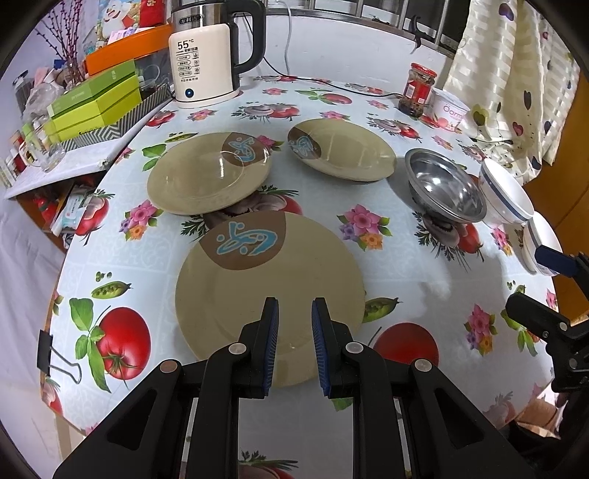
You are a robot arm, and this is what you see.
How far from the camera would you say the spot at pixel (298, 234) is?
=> Approximately 20.0 cm.
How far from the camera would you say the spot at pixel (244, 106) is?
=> Approximately 36.6 cm.
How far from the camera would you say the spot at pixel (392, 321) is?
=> Approximately 17.1 cm.
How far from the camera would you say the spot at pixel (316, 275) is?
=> Approximately 18.6 cm.
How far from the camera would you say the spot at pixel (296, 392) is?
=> Approximately 13.9 cm.
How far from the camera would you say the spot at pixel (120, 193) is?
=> Approximately 23.0 cm.
